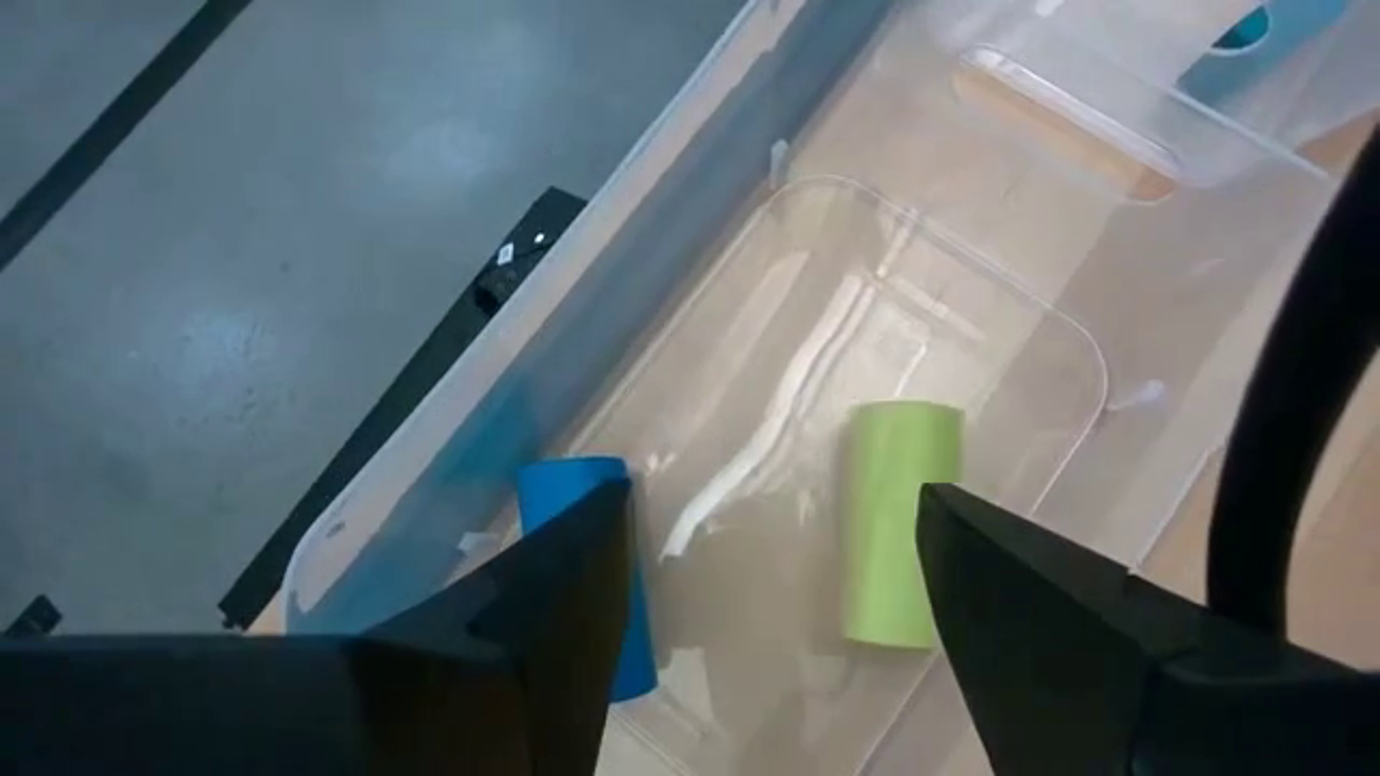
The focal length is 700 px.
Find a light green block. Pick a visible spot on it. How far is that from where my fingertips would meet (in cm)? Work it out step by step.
Where the fingertips would meet: at (760, 517), depth ≈ 11.0 cm
Light green block: at (902, 451), depth ≈ 19.4 cm
Ahead = object depth - fingertip depth = 19.4 - 11.0 = 8.4 cm
Right of the fingertips ≈ 4.7 cm
Down from the fingertips ≈ -0.3 cm
Distance = sqrt(ahead^2 + right^2 + down^2) = sqrt(8.4^2 + 4.7^2 + (-0.3)^2) = 9.6 cm
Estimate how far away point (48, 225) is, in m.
1.27
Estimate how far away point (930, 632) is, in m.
0.18
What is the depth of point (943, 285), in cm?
21.8
